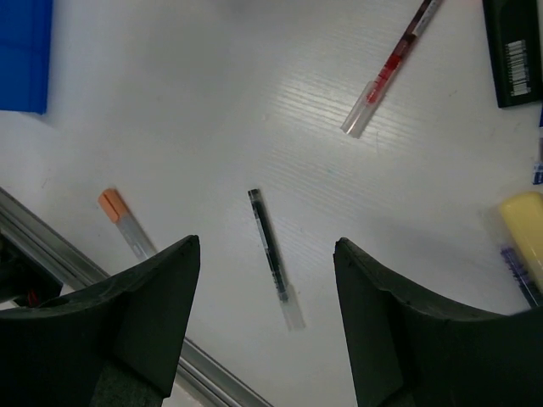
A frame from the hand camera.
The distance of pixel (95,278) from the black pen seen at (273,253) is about 0.31 m.
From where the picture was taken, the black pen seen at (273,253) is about 0.32 m away.
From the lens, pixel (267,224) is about 0.32 m away.
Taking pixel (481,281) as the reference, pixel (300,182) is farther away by 0.06 m.
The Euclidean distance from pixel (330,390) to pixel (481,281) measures 0.17 m.
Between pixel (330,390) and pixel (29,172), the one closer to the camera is pixel (330,390).
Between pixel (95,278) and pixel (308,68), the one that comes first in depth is pixel (308,68).
